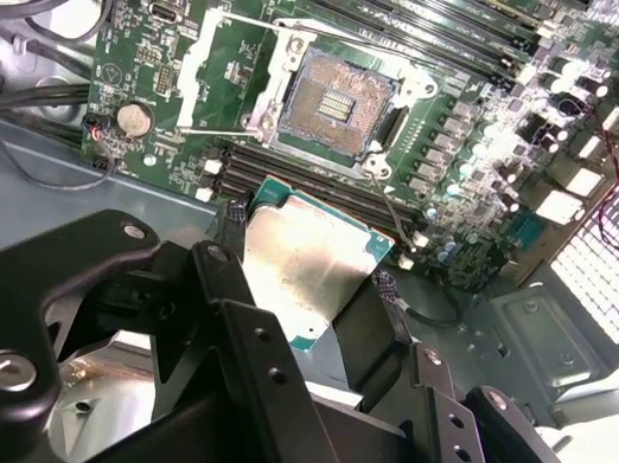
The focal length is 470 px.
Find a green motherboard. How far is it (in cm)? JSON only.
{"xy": [418, 115], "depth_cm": 28.4}
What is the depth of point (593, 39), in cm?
25.9
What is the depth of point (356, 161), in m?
0.301
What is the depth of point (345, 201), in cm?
31.8
